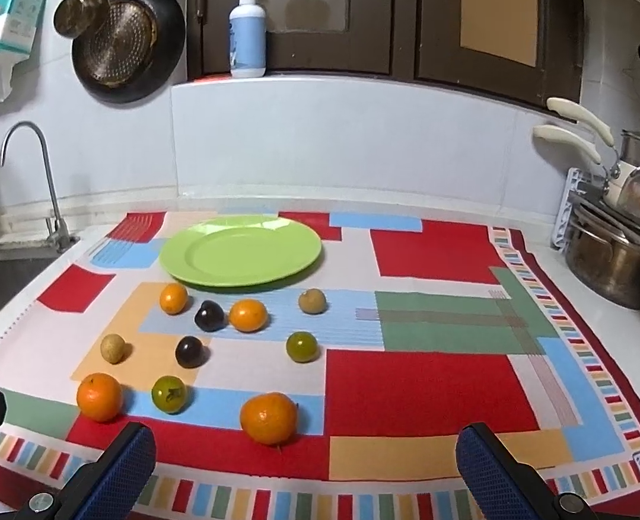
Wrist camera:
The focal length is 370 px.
Range to the spot at (84, 214)? Give it in mm. Return JSON.
Answer:
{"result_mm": 624}
How far is the spot at (67, 405) from me, looking through this camera? Give it in mm. Return JSON.
Answer:
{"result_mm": 242}
What's the camera depth reading for the spot at (73, 360)? Give it in mm. Return JSON.
Answer:
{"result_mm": 293}
Work out which of the spot at (359, 416) and the spot at (557, 302) is closer to the camera. Return JSON.
Answer:
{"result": "spot at (359, 416)"}
Straight-line distance, the spot at (84, 214) to the spot at (313, 306)? Give it in mm. Return JSON.
Answer:
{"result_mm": 549}
Checking: how far is the spot at (516, 83) from my camera right now? Give it in mm. Return JSON.
Answer:
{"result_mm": 566}
Could you estimate how far the spot at (313, 306) is from the camera? Give it in mm. Return JSON.
Answer:
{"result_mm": 372}
